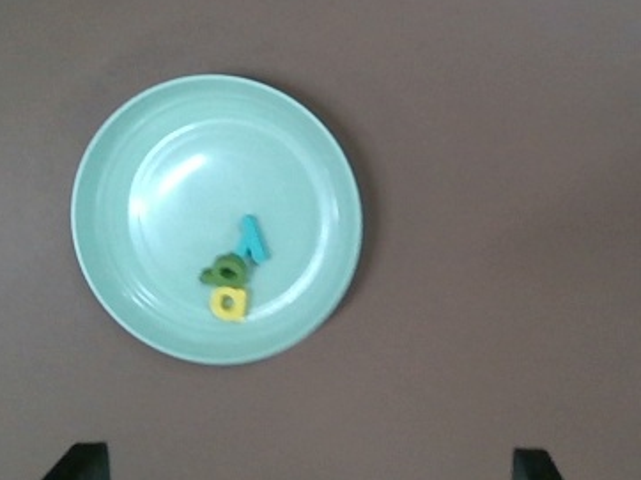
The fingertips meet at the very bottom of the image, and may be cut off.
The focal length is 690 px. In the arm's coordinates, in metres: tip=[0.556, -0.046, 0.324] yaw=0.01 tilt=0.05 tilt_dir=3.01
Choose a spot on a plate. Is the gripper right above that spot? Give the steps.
Plate: pixel (202, 153)
Spot straight below the gripper: (366, 247)
Error right in the image ≈ -0.112 m
Error up in the image ≈ 0.068 m
Image right, in the arm's axes = (cos(yaw), sin(yaw)) = (cos(0.01), sin(0.01)) = (1.000, 0.010)
Image up, in the arm's axes = (-sin(yaw), cos(yaw)) = (-0.010, 1.000)
Move = error right × image right + error up × image up = -0.112 × (1.000, 0.010) + 0.068 × (-0.010, 1.000) = (-0.113, 0.067) m
New position = tip + move = (0.556, -0.046) + (-0.113, 0.067) = (0.443, 0.021) m
Length of the move = √((-0.113)² + 0.067²) = 0.131 m
Lined up (within 0.02 m)? 0.131 ≥ 0.02, so no
